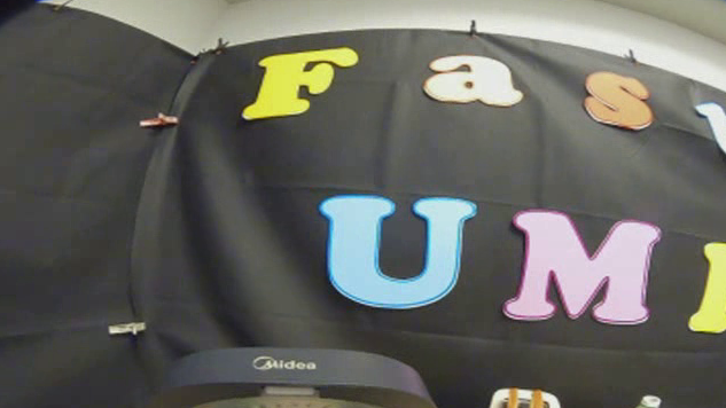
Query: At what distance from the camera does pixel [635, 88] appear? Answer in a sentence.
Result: It's about 0.731 m away.
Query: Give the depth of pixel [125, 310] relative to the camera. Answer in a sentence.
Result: It's 0.832 m away.
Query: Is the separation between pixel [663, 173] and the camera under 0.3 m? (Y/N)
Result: N
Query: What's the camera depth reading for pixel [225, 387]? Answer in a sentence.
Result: The camera is 0.188 m from pixel [225, 387].
